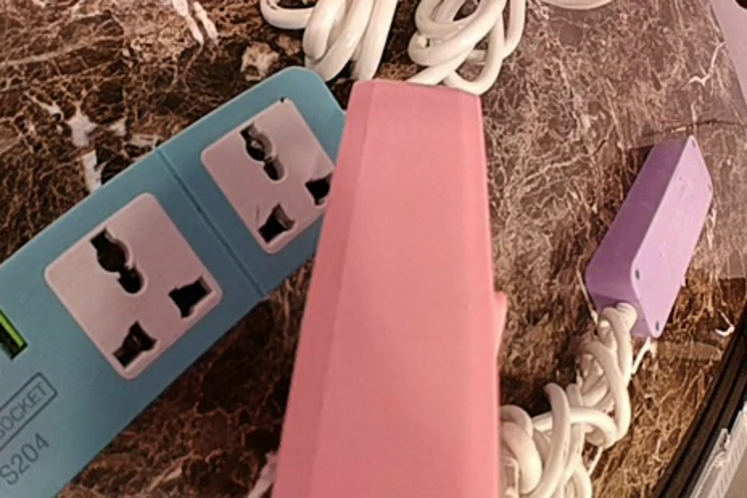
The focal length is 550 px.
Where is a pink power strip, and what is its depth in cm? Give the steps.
Position in the image: (387, 416)
Edge pixels: (290, 391), (497, 398)
Span in the image = √((497 − 290)² + (398 − 391)²) = 207 px
True span ≈ 2.9 cm
Distance from the camera = focal length × true span ÷ span in the image = 550 × 2.9 ÷ 207 = 7.7 cm
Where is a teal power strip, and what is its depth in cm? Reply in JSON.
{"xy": [99, 336], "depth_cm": 11.9}
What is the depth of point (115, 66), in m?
0.148
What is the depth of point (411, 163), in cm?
10.2
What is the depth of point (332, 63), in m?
0.167
